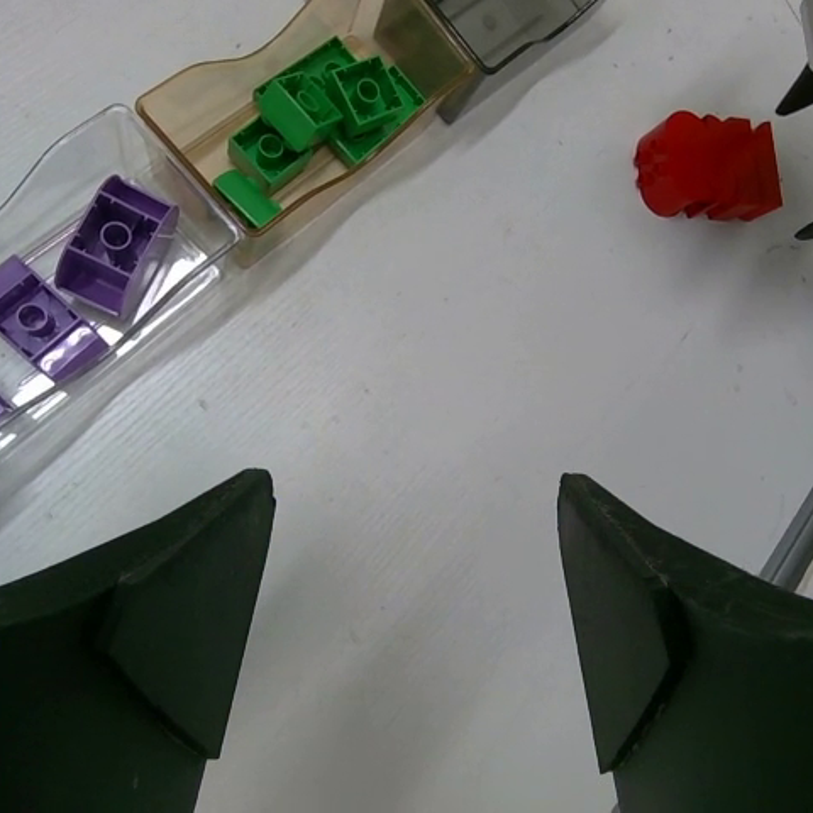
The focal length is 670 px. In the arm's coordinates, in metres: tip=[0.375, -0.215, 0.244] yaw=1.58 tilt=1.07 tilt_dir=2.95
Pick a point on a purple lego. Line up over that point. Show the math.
Purple lego: pixel (119, 244)
Spot straight below the gripper: (281, 503)
Offset right in the picture ≈ -0.087 m
Offset up in the picture ≈ 0.123 m
Picture right, in the arm's axes = (cos(yaw), sin(yaw)) = (cos(1.58), sin(1.58)) = (-0.009, 1.000)
Picture up, in the arm's axes = (-sin(yaw), cos(yaw)) = (-1.000, -0.009)
Move = offset right * picture right + offset up * picture up = -0.087 * (-0.009, 1.000) + 0.123 * (-1.000, -0.009) = (-0.122, -0.088) m
New position = tip + move = (0.375, -0.215) + (-0.122, -0.088) = (0.253, -0.303) m
Distance to move = sqrt((-0.122)^2 + (-0.088)^2) = 0.150 m
Lined up before the move (within 0.02 m)? 0.150 >= 0.02, so no
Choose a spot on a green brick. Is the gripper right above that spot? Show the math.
Green brick: pixel (292, 102)
Spot straight below the gripper: (281, 503)
Offset right in the picture ≈ -0.010 m
Offset up in the picture ≈ 0.201 m
Picture right, in the arm's axes = (cos(yaw), sin(yaw)) = (cos(1.58), sin(1.58)) = (-0.009, 1.000)
Picture up, in the arm's axes = (-sin(yaw), cos(yaw)) = (-1.000, -0.009)
Move = offset right * picture right + offset up * picture up = -0.010 * (-0.009, 1.000) + 0.201 * (-1.000, -0.009) = (-0.201, -0.012) m
New position = tip + move = (0.375, -0.215) + (-0.201, -0.012) = (0.174, -0.227) m
Distance to move = sqrt((-0.201)^2 + (-0.012)^2) = 0.201 m
Lined up (within 0.02 m)? 0.201 >= 0.02, so no
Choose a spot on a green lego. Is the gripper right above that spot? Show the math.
Green lego: pixel (258, 151)
Spot straight below the gripper: (281, 503)
Offset right in the picture ≈ -0.023 m
Offset up in the picture ≈ 0.186 m
Picture right, in the arm's axes = (cos(yaw), sin(yaw)) = (cos(1.58), sin(1.58)) = (-0.009, 1.000)
Picture up, in the arm's axes = (-sin(yaw), cos(yaw)) = (-1.000, -0.009)
Move = offset right * picture right + offset up * picture up = -0.023 * (-0.009, 1.000) + 0.186 * (-1.000, -0.009) = (-0.186, -0.025) m
New position = tip + move = (0.375, -0.215) + (-0.186, -0.025) = (0.189, -0.240) m
Distance to move = sqrt((-0.186)^2 + (-0.025)^2) = 0.188 m
Lined up (within 0.02 m)? 0.188 >= 0.02, so no
